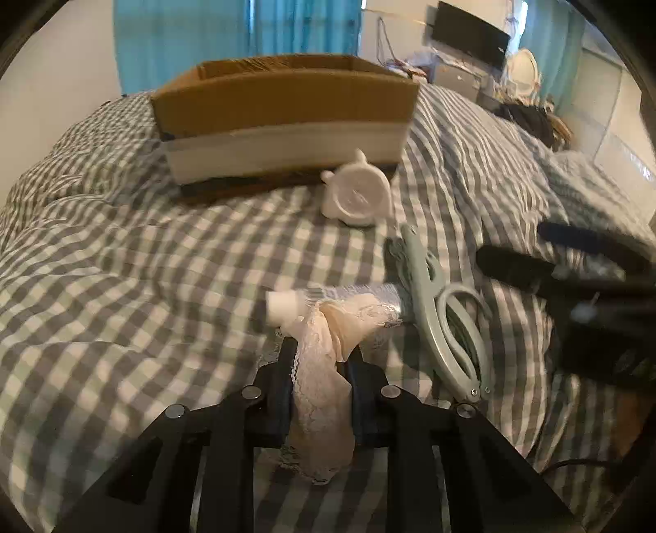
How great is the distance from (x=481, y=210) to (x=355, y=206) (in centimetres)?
14.1

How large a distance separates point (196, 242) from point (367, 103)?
16.0cm

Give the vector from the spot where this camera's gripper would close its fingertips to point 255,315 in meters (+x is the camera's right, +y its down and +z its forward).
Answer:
(-0.033, -0.016, 0.001)

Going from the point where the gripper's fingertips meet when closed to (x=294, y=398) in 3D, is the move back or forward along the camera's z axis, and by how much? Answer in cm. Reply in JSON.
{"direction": "back", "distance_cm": 4.6}

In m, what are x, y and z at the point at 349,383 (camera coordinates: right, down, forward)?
(0.012, 0.038, 0.088)

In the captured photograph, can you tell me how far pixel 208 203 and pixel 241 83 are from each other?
107 millimetres

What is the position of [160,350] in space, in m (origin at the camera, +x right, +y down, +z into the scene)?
(-0.087, 0.038, 0.115)

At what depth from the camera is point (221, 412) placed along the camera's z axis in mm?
66

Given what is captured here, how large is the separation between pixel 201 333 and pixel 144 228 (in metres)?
0.102

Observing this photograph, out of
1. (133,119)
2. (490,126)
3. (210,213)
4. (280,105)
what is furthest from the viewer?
(490,126)

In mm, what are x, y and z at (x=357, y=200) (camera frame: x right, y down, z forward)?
(26, -53, 161)

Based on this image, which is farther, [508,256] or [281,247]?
[281,247]

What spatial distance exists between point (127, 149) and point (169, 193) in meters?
0.153

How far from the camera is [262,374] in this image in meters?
0.089

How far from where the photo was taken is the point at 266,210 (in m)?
0.188

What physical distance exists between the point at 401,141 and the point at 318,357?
19.5 centimetres

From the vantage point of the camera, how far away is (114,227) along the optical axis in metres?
0.152

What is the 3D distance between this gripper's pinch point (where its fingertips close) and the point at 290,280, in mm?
40

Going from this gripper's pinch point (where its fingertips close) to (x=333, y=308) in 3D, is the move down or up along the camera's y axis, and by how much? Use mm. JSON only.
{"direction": "up", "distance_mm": 23}

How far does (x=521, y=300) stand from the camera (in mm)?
143

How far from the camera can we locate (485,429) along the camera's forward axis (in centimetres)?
5.4

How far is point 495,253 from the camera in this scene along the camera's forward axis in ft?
0.291

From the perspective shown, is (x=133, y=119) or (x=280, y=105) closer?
(x=280, y=105)

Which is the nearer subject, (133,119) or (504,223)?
(504,223)

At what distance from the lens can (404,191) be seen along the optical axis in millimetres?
215

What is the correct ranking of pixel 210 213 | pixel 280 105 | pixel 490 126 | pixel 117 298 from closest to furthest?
1. pixel 117 298
2. pixel 280 105
3. pixel 210 213
4. pixel 490 126

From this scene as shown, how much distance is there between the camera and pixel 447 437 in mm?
61
